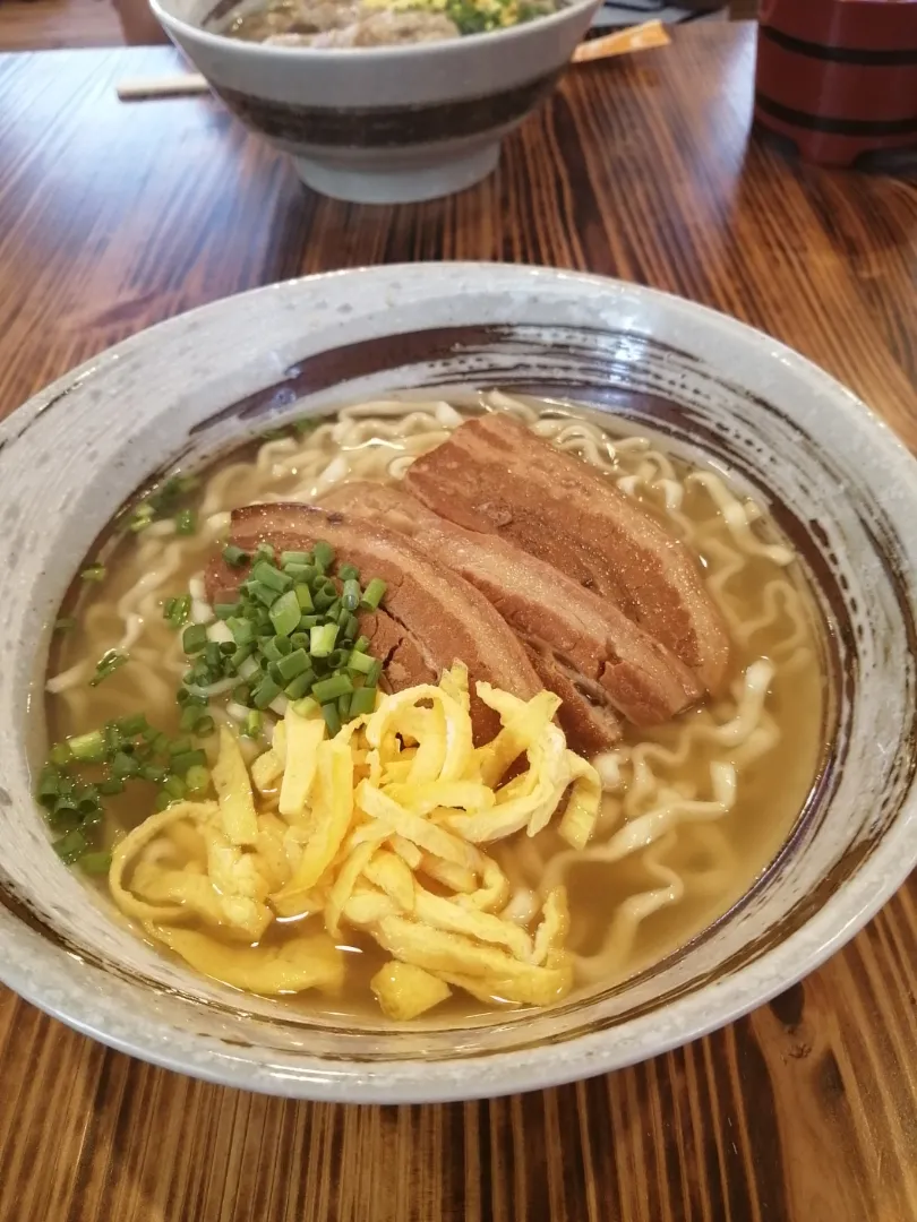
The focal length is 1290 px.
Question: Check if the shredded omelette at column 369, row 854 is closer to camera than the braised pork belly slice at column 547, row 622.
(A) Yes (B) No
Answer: (A) Yes

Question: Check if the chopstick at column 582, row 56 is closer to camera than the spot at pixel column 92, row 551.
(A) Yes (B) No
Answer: (B) No

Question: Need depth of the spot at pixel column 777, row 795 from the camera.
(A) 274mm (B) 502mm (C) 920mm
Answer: (A) 274mm

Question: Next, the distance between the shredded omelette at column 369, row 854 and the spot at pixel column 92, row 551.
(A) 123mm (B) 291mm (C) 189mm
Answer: (A) 123mm

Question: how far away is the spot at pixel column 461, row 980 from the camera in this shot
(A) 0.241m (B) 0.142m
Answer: (A) 0.241m

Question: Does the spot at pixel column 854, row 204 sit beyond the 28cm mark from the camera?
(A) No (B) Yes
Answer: (B) Yes

